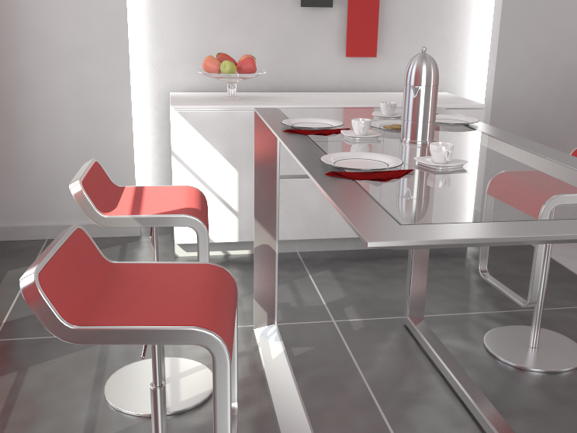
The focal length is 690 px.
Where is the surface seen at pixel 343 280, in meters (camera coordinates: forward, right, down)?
(3.69, 0.30, 0.34)

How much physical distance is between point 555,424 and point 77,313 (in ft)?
5.78

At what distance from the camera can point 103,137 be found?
4151 mm

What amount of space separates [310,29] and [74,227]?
9.80 ft

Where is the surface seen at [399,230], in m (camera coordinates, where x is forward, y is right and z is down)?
(1.27, 0.21, 0.03)

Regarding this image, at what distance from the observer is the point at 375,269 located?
12.6 feet

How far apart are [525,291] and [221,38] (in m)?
2.35

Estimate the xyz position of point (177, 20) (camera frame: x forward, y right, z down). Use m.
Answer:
(4.23, -0.68, -1.20)

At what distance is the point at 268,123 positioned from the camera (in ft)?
7.95

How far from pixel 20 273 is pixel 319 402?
198 cm

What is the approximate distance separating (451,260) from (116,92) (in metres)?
2.21

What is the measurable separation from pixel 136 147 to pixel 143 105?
273 mm

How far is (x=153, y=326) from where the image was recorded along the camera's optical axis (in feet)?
4.77

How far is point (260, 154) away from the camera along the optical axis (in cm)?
285

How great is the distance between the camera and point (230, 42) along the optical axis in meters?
4.32

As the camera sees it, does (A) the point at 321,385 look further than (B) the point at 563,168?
Yes

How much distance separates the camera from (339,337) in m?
3.04

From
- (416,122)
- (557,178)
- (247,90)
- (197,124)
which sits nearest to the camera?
(557,178)

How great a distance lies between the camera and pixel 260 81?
4.42 metres

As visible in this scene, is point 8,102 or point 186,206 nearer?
point 186,206

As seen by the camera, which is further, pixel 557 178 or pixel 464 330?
pixel 464 330

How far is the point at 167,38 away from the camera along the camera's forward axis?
4.25m

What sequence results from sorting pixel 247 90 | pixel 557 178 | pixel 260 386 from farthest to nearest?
1. pixel 247 90
2. pixel 260 386
3. pixel 557 178
